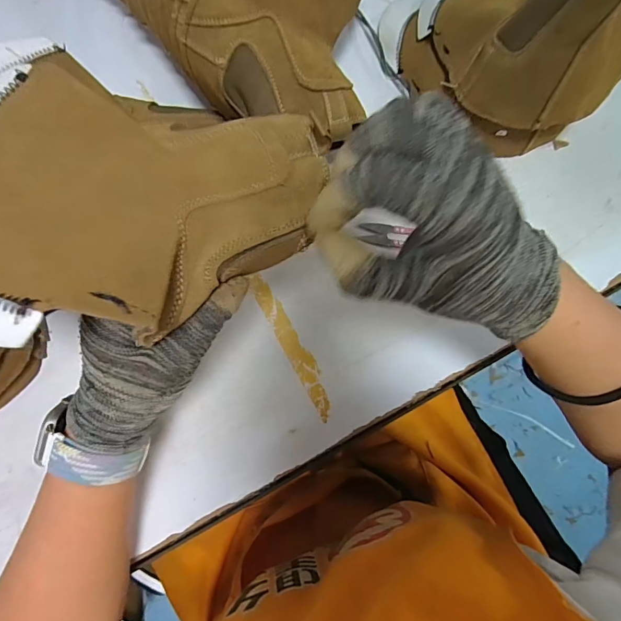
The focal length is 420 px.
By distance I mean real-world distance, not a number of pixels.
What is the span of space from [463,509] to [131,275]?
0.41 meters

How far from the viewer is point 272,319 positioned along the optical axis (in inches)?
15.25

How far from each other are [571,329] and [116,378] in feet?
0.83

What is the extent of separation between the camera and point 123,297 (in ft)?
0.55

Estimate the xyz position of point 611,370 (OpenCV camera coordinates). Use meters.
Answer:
(0.172, 0.035, 0.255)

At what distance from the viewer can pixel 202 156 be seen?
23.4cm

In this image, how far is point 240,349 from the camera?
0.37m

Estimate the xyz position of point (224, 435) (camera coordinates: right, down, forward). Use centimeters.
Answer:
(-7.7, 10.8, 35.2)

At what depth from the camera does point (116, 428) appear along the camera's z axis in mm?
242

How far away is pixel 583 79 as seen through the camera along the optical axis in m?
0.38

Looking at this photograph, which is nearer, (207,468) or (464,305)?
(464,305)

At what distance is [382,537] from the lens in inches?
11.77

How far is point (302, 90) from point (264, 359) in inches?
9.18

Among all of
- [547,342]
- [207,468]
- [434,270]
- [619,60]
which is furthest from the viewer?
[619,60]

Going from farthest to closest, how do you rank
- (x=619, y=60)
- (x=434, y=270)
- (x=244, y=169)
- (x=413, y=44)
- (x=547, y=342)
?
1. (x=413, y=44)
2. (x=619, y=60)
3. (x=547, y=342)
4. (x=244, y=169)
5. (x=434, y=270)

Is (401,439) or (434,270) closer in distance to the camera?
(434,270)

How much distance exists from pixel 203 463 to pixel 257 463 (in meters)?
0.05

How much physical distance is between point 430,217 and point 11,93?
9.58 inches

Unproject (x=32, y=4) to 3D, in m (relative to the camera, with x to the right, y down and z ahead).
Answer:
(-0.391, -0.425, 0.557)

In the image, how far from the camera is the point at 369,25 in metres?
0.51

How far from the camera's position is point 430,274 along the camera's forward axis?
0.677 ft

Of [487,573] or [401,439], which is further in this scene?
[401,439]

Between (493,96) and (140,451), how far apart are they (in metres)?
0.42
